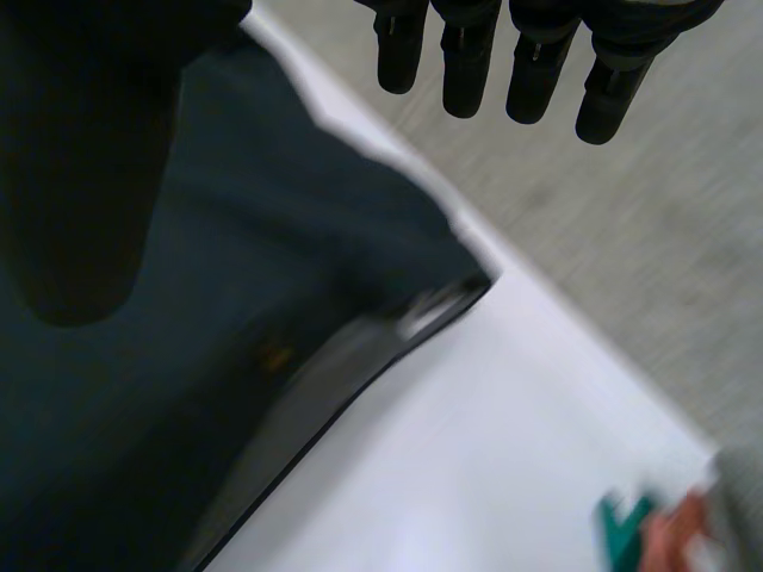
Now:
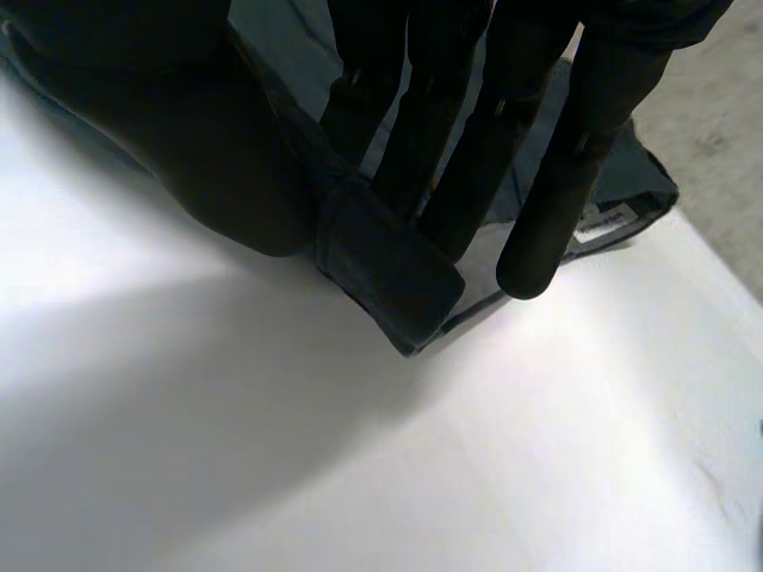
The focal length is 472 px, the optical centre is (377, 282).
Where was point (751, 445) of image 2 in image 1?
[585, 541]
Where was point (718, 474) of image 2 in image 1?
out of view
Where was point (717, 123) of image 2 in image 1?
[540, 176]
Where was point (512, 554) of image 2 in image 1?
out of view
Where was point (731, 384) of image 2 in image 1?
[568, 469]
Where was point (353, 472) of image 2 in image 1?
out of view
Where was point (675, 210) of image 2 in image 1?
[519, 259]
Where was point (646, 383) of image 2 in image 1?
[469, 524]
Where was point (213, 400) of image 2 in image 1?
out of view
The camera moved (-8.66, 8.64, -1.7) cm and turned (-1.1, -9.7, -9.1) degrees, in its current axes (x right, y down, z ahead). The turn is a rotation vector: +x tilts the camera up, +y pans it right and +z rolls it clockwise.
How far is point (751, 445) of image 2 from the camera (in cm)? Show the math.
Same point in image 1: (585, 541)
Lens distortion: small
Corrected for the turn = (585, 541) rotated by (1.1, 9.7, 9.1) degrees = (637, 590)
Shift in y = 590 − 445 = 145 px
Pixels from centre = 590 − 282 = 308 px
Depth = (focal length × move down − pixels from centre × move ahead) / shift = (472 × 8.64 − 308 × (-1.7)) / 145 = (4078.08 − (-523.6)) / 145 = 4601.68 / 145 = 31.7 cm
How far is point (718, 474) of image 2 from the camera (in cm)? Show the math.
Same point in image 1: out of view, so can't triangulate
Depth ≈ 26.9 cm
